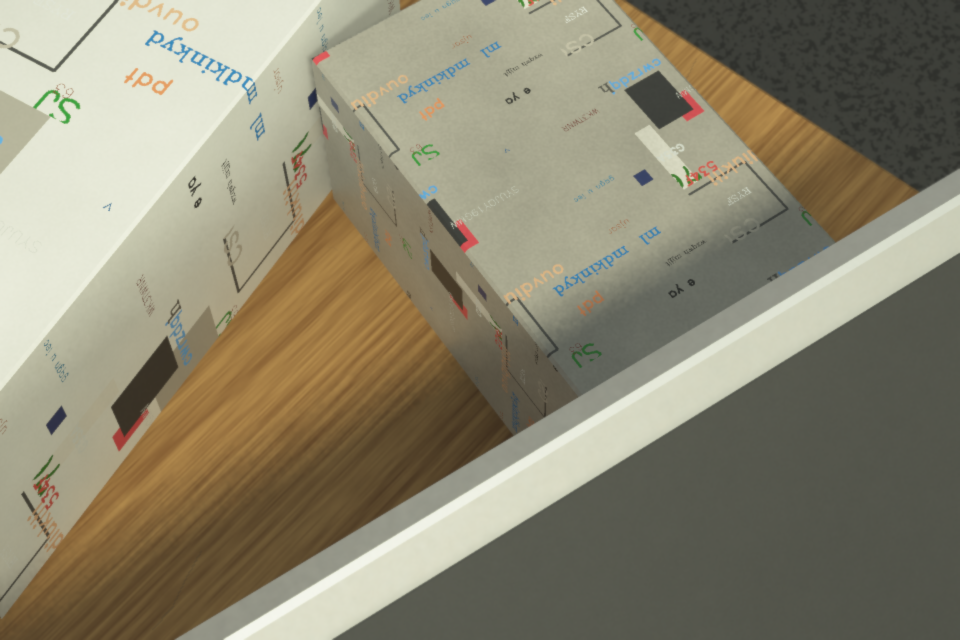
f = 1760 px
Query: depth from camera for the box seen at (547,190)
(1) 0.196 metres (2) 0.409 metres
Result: (2) 0.409 metres
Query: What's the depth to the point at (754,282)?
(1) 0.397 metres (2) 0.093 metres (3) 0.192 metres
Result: (1) 0.397 metres
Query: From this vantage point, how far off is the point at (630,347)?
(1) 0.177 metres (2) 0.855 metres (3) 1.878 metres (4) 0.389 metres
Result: (4) 0.389 metres
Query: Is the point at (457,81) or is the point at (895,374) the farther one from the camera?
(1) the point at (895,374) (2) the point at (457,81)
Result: (2) the point at (457,81)
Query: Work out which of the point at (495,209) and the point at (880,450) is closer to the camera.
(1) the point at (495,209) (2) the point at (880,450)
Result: (2) the point at (880,450)
